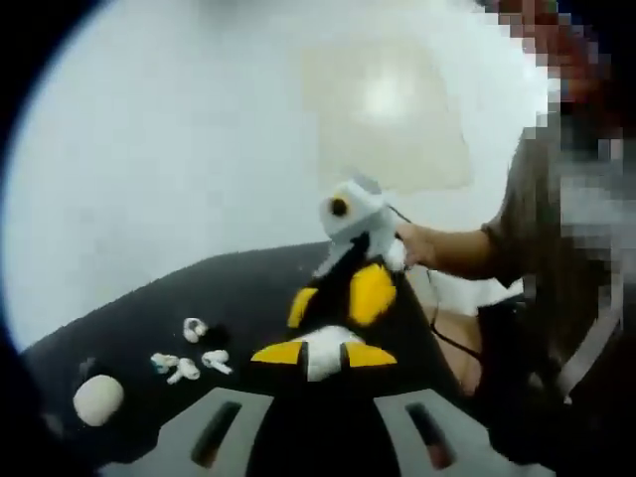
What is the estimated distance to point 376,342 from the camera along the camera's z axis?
16.6cm

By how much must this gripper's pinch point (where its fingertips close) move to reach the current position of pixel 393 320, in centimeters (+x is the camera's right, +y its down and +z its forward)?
(7.3, 2.7, 7.3)

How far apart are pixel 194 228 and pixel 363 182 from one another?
0.733 m

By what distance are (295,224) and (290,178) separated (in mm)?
168

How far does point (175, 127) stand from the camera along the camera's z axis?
578 millimetres

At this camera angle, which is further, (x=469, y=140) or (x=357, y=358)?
(x=469, y=140)

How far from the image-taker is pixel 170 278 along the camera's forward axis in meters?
0.505

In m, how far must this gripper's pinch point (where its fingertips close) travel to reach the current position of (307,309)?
0.068

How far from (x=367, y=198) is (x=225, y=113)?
2.768 ft

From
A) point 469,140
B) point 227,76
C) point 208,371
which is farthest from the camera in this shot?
point 227,76

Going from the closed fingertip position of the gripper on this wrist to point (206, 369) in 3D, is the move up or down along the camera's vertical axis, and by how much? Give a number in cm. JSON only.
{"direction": "down", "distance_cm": 6.1}

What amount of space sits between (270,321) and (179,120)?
0.871m

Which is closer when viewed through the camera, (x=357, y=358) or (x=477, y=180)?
(x=357, y=358)

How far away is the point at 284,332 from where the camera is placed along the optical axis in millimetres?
204

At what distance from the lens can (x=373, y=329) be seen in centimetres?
18.9

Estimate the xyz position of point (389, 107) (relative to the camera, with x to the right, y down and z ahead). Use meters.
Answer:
(0.234, -0.494, 0.620)

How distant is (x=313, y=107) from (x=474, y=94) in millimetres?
679

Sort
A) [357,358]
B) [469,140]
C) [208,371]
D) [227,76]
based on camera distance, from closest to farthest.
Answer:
1. [357,358]
2. [208,371]
3. [469,140]
4. [227,76]

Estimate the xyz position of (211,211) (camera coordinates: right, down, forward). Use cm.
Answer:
(-48.3, -14.1, 79.8)

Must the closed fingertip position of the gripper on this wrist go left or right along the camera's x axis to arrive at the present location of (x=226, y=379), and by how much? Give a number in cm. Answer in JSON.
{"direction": "left", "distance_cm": 7.8}

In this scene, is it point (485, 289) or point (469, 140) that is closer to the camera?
point (469, 140)

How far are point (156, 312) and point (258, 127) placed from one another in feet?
2.372

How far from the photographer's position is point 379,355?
0.291 feet

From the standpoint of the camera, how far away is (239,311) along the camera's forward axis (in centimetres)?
26.5

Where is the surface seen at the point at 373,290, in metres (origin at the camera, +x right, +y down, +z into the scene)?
(0.036, 0.034, 0.149)

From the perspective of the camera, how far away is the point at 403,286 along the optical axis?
0.900 ft

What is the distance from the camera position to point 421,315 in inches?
7.65
